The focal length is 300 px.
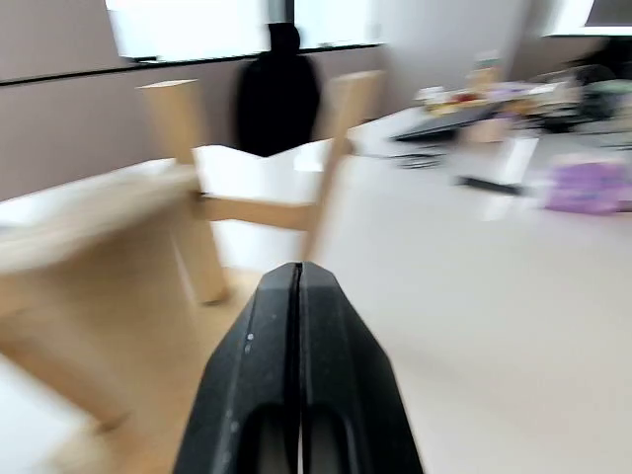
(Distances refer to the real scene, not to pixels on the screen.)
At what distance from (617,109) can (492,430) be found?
4.255 feet

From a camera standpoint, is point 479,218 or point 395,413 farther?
point 479,218

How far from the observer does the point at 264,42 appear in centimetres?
138.4

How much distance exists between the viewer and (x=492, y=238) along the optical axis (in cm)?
46.0

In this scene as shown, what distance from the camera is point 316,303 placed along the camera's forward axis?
7.2 cm

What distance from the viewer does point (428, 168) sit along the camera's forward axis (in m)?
0.71

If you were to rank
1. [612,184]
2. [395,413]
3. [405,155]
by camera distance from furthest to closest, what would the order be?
[405,155]
[612,184]
[395,413]

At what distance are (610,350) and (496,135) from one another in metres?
0.72

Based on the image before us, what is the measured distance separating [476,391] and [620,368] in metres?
0.14

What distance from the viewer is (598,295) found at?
352 millimetres

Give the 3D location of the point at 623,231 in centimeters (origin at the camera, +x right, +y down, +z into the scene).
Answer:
(48.8, -3.5, 45.8)

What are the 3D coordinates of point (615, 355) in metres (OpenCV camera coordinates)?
(0.299, 0.098, 0.287)

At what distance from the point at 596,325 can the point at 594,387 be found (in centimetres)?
8.8

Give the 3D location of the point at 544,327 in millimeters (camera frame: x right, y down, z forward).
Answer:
(252, 78, 319)

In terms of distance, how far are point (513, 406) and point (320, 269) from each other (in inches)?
10.53

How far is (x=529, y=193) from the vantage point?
570 mm

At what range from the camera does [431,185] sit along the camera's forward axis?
0.63 m

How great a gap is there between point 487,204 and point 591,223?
15.0 cm

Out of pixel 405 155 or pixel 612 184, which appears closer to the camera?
pixel 612 184

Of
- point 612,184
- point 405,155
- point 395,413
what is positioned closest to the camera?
point 395,413

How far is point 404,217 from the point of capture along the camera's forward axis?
52.3 centimetres

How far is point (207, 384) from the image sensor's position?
2.42 inches
